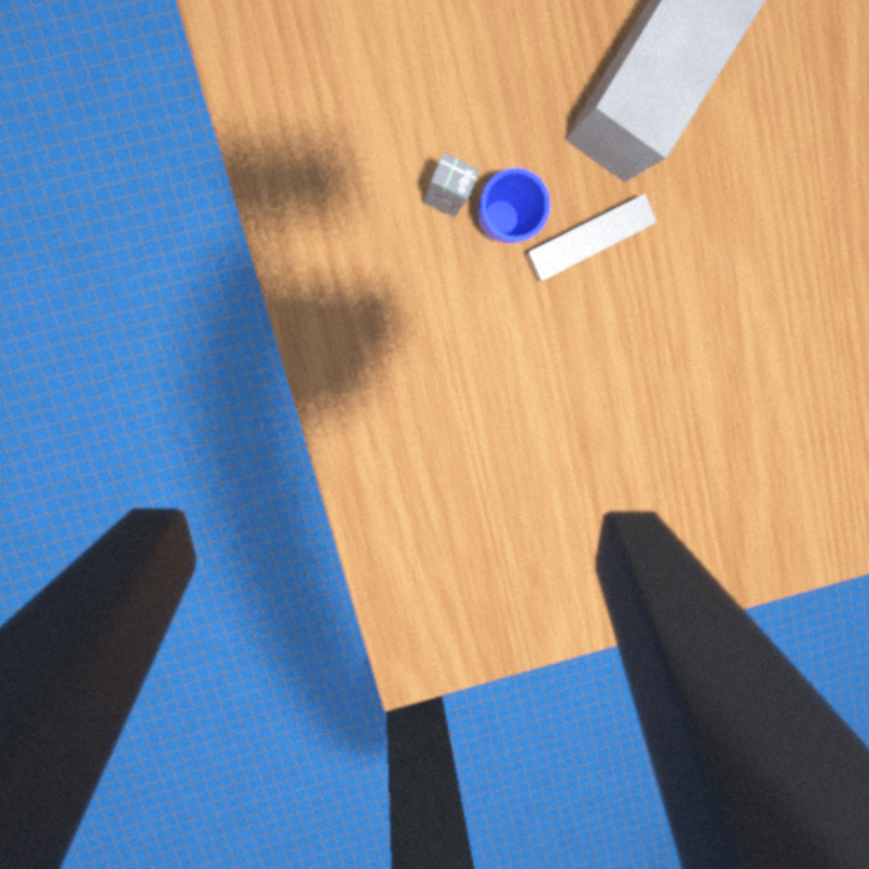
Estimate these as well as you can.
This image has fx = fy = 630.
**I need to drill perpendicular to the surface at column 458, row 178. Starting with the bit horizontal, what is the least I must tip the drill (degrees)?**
90 degrees.

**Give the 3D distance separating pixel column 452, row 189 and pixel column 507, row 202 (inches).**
3 inches.

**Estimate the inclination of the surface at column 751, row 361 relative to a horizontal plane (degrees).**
0 degrees.

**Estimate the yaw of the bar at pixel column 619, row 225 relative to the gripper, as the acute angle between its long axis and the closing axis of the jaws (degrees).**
27 degrees.

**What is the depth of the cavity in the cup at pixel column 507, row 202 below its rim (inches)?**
2 inches.

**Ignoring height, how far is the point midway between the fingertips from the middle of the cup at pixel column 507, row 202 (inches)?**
6 inches.

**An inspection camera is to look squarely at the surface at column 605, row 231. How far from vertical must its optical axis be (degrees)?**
0 degrees.

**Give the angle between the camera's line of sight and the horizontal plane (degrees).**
79 degrees.

